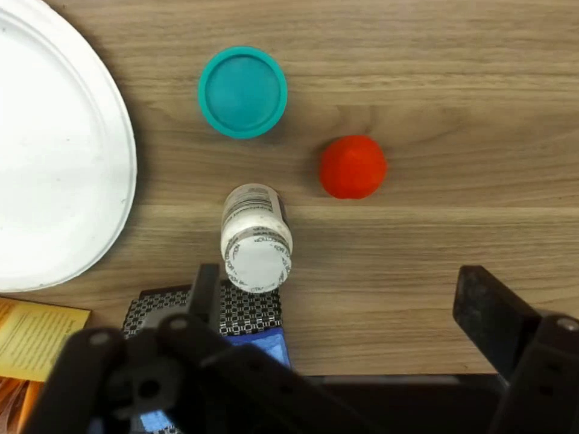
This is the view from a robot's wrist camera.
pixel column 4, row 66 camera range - 27 centimetres
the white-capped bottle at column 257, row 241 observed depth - 25 centimetres
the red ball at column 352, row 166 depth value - 29 centimetres
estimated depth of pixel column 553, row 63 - 32 centimetres
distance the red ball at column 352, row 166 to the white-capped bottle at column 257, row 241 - 8 centimetres
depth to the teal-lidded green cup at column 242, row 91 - 25 centimetres
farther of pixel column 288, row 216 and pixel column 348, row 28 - pixel column 288, row 216
